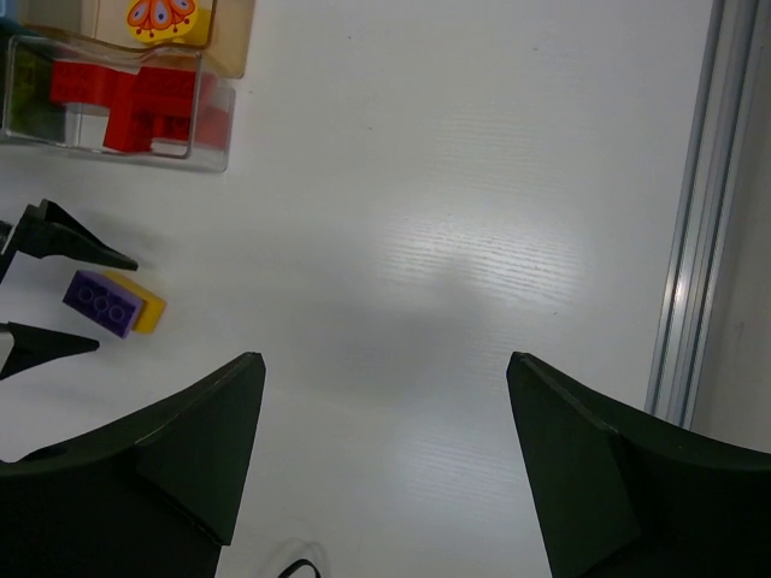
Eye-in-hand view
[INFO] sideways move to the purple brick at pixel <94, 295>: Left: 0.25 metres.
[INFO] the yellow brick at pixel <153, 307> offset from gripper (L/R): Left: 0.21 metres.
